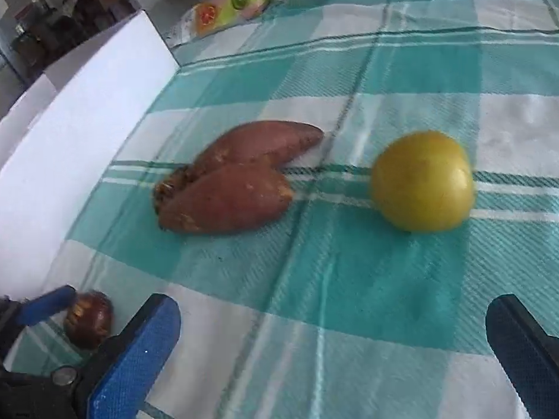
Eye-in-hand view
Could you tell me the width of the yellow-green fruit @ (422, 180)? To grasp the yellow-green fruit @ (422, 180), the gripper must open about 4.9 centimeters.
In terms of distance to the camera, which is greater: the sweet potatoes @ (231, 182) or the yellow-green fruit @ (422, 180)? Checking the sweet potatoes @ (231, 182) against the yellow-green fruit @ (422, 180), the farther from the camera turns out to be the sweet potatoes.
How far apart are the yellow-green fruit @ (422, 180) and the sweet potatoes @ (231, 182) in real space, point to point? A string stretched from the yellow-green fruit @ (422, 180) to the sweet potatoes @ (231, 182) would measure 10.5 centimeters.
